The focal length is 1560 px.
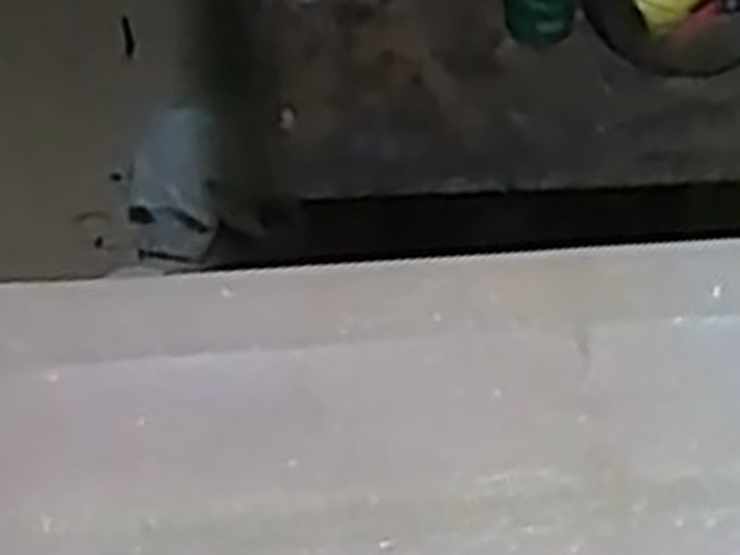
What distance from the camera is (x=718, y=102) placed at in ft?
3.098

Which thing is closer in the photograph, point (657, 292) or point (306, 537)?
point (306, 537)

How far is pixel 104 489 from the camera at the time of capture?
0.725 metres

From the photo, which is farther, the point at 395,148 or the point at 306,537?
the point at 395,148

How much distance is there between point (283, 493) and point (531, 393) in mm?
132

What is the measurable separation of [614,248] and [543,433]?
0.437ft

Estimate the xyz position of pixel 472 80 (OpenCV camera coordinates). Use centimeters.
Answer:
(6.4, -12.3, 97.6)

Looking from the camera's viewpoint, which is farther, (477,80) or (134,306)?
(477,80)

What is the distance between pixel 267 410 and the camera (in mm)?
752

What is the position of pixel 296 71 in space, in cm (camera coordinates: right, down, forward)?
(-4.4, -12.4, 95.5)

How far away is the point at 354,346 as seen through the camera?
78.2 centimetres

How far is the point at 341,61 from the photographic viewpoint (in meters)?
0.957

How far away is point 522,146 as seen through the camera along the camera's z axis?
2.938 feet

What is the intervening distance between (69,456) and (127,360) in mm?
58

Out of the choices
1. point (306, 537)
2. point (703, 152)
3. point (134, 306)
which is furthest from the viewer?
point (703, 152)

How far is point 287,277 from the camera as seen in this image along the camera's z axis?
2.642ft

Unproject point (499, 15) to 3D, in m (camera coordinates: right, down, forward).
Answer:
(0.081, -0.163, 0.976)

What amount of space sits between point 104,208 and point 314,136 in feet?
3.645

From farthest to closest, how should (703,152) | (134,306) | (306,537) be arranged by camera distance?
(703,152), (134,306), (306,537)

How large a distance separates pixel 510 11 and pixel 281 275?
267 millimetres

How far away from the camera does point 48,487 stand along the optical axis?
0.727 metres

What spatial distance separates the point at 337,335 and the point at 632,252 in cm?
16.9

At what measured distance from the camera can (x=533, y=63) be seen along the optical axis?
0.974 meters
